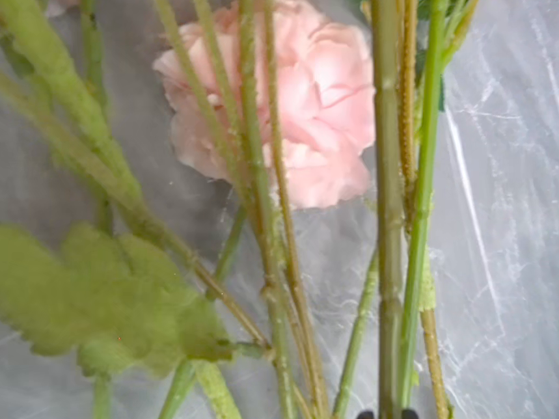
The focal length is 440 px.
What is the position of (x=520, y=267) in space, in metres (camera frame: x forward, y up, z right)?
(0.250, -0.035, 0.152)

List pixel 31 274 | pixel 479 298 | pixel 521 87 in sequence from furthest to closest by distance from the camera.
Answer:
pixel 521 87 → pixel 479 298 → pixel 31 274

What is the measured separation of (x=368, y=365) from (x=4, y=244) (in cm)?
14.3

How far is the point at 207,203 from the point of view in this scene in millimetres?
168

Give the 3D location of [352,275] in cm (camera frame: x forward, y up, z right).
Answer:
(19.5, -2.7, 3.4)

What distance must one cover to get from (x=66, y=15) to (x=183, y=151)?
0.163 ft

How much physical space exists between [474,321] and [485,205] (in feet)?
0.205

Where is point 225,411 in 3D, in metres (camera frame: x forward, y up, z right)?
(0.150, -0.059, -0.015)

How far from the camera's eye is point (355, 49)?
14.5 cm

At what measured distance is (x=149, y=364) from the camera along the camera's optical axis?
0.398 ft

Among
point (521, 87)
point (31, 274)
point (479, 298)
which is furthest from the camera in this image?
point (521, 87)

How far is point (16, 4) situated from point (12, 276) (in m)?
0.054

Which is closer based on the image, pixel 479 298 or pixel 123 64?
pixel 123 64

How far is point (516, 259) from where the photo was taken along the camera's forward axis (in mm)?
249

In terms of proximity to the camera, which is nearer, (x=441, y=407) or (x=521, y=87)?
(x=441, y=407)

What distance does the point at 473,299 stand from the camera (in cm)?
23.0

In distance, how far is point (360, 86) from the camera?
0.147 meters

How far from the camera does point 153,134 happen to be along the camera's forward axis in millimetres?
161

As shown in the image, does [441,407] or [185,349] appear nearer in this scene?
[185,349]

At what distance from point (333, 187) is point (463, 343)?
13.2cm

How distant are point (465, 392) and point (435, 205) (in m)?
0.097

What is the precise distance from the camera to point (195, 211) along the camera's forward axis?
0.167m

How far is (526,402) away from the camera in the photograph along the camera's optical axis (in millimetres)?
249
